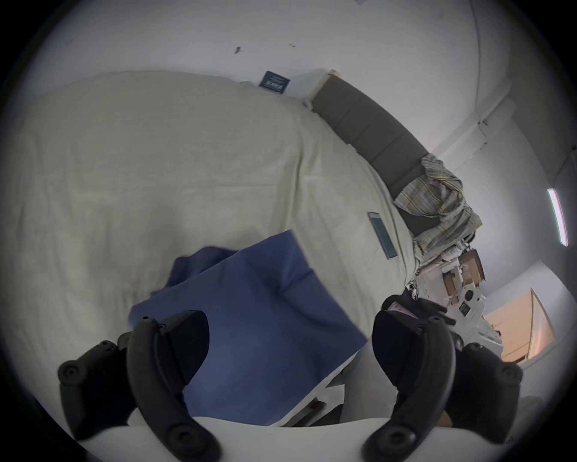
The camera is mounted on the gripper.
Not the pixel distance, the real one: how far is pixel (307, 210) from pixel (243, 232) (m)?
0.156

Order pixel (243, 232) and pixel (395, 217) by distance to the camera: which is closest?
pixel (243, 232)

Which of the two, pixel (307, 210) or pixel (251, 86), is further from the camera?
pixel (251, 86)

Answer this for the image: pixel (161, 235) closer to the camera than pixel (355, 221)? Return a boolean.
true

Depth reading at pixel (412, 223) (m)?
0.613

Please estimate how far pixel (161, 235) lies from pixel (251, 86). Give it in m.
0.922

